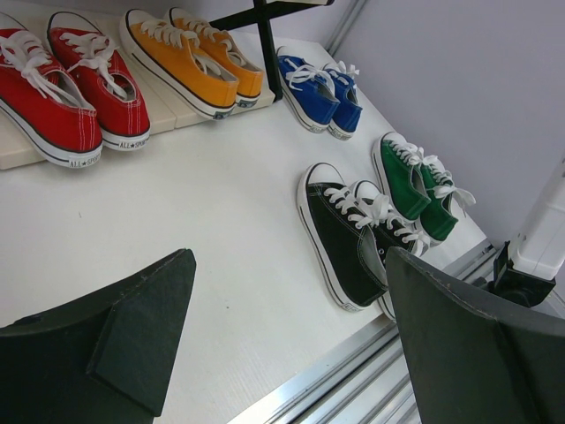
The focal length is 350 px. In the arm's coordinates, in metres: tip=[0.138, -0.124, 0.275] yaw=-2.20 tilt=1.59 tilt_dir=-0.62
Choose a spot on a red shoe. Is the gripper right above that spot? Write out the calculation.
Red shoe: at (41, 99)
Spot straight below the gripper: (173, 395)
Offset right in the picture ≈ -0.215 m
Offset up in the picture ≈ 0.250 m
Picture right, in the arm's axes = (cos(yaw), sin(yaw)) = (cos(-2.20), sin(-2.20)) = (-0.589, -0.808)
Picture up, in the arm's axes = (-sin(yaw), cos(yaw)) = (0.808, -0.589)
Move = offset right × picture right + offset up × picture up = -0.215 × (-0.589, -0.808) + 0.250 × (0.808, -0.589) = (0.329, 0.026) m
Goal = tip + move = (0.138, -0.124) + (0.329, 0.026) = (0.467, -0.098) m
Distance to move = √(0.329² + 0.026²) = 0.330 m
Lined up (within 0.02 m)? 0.330 ≥ 0.02, so no
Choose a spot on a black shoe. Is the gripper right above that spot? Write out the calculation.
Black shoe: at (338, 229)
Spot straight below the gripper: (173, 395)
Offset right in the picture ≈ 0.177 m
Offset up in the picture ≈ 0.230 m
Picture right, in the arm's axes = (cos(yaw), sin(yaw)) = (cos(-2.20), sin(-2.20)) = (-0.589, -0.808)
Picture up, in the arm's axes = (-sin(yaw), cos(yaw)) = (0.808, -0.589)
Move = offset right × picture right + offset up × picture up = 0.177 × (-0.589, -0.808) + 0.230 × (0.808, -0.589) = (0.082, -0.278) m
Goal = tip + move = (0.138, -0.124) + (0.082, -0.278) = (0.220, -0.402) m
Distance to move = √(0.082² + (-0.278)²) = 0.290 m
Lined up (within 0.02 m)? 0.290 ≥ 0.02, so no
